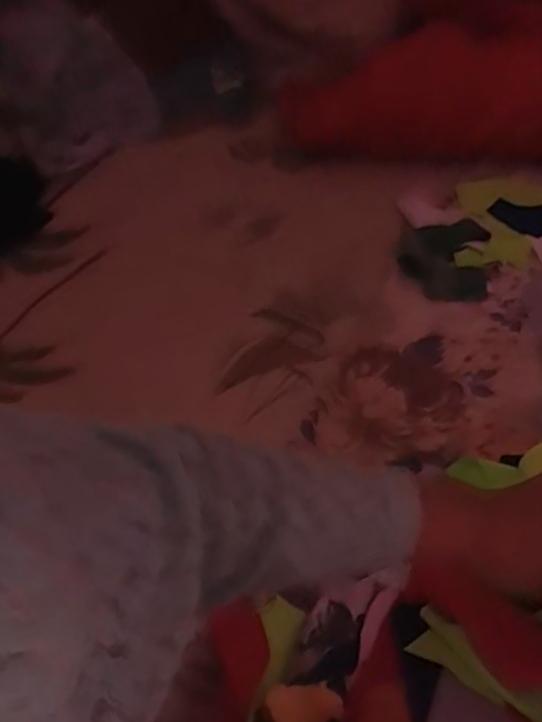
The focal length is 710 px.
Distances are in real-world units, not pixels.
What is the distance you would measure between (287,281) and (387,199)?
0.612ft

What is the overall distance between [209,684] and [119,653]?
13.21 inches

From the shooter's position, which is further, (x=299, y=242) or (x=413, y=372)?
(x=299, y=242)

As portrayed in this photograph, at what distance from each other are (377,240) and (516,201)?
231 mm

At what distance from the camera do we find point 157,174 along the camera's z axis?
1.058 metres

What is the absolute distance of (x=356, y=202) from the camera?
976 millimetres

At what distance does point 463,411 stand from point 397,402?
0.072 metres

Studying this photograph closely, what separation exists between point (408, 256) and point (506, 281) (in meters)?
0.130

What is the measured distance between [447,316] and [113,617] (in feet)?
2.157

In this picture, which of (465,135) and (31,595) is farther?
(465,135)

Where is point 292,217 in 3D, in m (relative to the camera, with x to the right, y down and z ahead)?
(0.033, -0.197, 0.992)

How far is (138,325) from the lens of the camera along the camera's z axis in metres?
0.902

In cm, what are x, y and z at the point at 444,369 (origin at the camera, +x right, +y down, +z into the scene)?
(20.0, 1.0, 80.0)

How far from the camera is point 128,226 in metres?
0.939

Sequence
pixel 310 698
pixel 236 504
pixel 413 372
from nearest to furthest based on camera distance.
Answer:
pixel 236 504
pixel 310 698
pixel 413 372

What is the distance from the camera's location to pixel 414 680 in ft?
1.680

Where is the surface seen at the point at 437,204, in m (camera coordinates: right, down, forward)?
(0.231, -0.216, 0.972)

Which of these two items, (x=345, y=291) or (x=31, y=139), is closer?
(x=345, y=291)

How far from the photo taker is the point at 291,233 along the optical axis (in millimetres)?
978

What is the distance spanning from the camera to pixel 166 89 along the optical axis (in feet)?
3.514

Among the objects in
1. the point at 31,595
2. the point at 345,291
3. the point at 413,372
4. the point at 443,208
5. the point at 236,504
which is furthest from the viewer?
the point at 443,208

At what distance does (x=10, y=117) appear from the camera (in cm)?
102.1

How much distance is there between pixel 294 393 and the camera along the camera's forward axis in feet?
2.560
